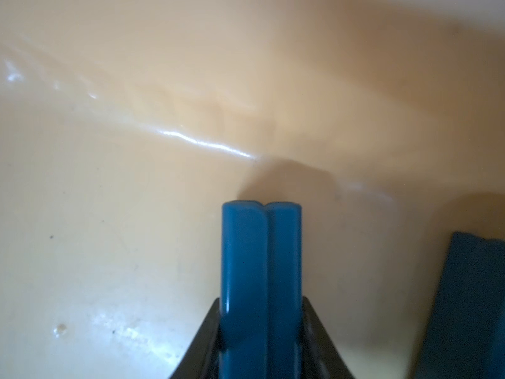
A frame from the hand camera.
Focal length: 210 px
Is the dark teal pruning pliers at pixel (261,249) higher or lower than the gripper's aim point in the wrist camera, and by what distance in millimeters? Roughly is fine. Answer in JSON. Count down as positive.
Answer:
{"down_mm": -37}
